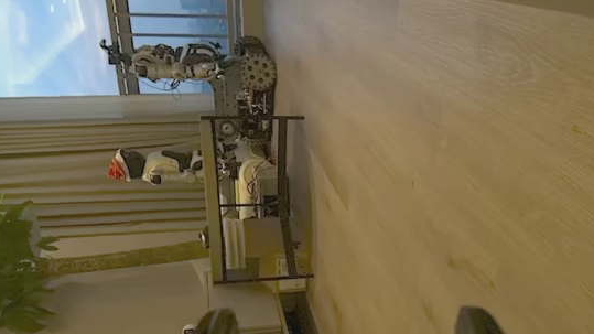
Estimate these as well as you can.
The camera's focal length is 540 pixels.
[INFO] nearest pick (the spot at pixel (475, 90), the spot at pixel (31, 300)): the spot at pixel (475, 90)
[INFO] the spot at pixel (408, 69) distance from viewpoint: 126 cm
[INFO] measured depth of the spot at pixel (175, 154): 358 cm
[INFO] measured depth of the spot at pixel (479, 234): 95 cm
[INFO] the spot at pixel (300, 194) or the spot at pixel (453, 32) in front: the spot at pixel (453, 32)
